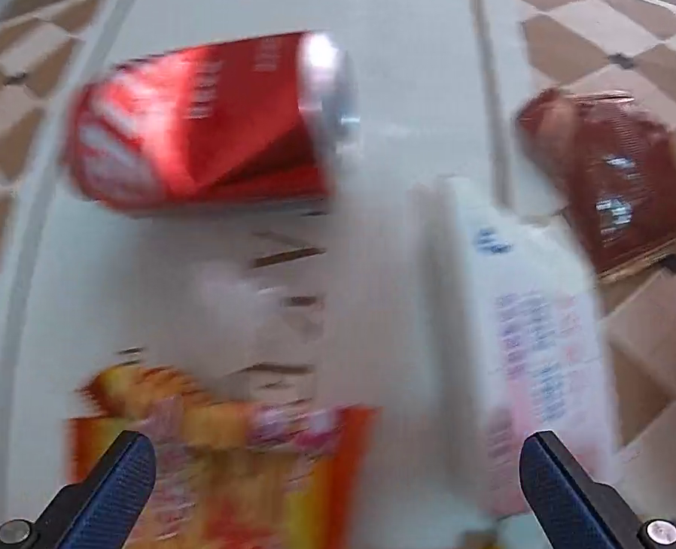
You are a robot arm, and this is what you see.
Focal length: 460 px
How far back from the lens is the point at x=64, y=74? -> 22.7 centimetres.
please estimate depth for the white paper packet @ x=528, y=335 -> 12.9 centimetres.
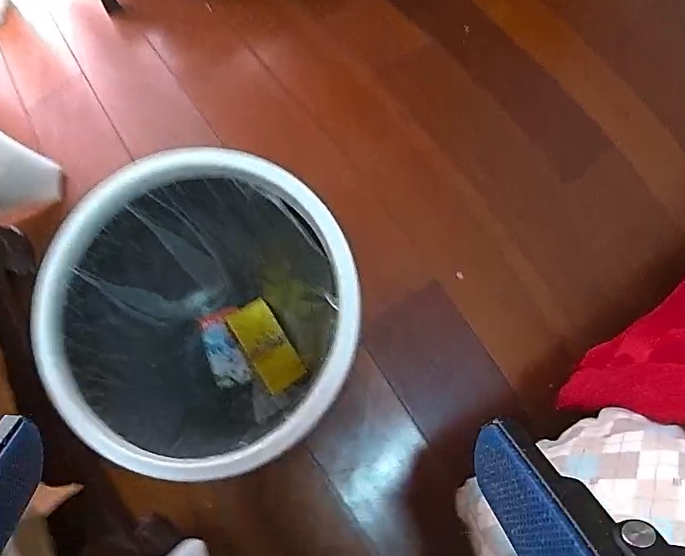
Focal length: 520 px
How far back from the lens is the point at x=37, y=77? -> 74.6 centimetres.
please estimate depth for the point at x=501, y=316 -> 63.6 centimetres.
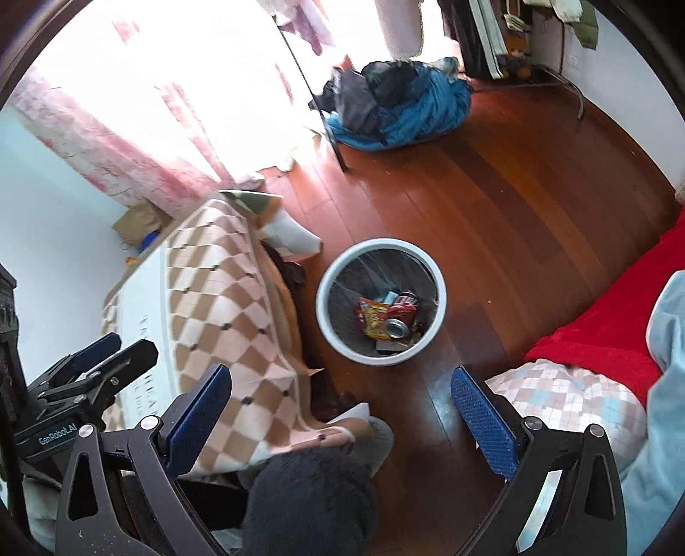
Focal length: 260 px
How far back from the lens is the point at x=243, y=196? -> 60.9 centimetres.
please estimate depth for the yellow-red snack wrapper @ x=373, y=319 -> 61.2 centimetres.
